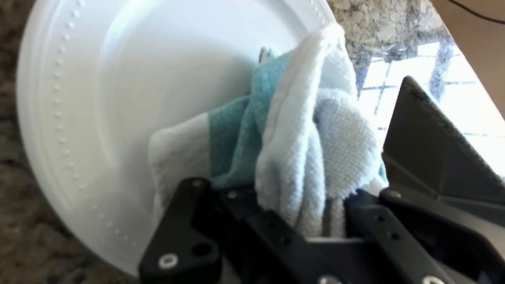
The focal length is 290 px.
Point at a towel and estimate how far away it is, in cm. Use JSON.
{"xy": [286, 141], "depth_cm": 9.9}
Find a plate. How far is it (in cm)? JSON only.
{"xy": [134, 63], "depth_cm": 13.3}
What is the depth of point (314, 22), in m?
0.190
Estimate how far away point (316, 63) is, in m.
0.107
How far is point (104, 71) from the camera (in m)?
0.126
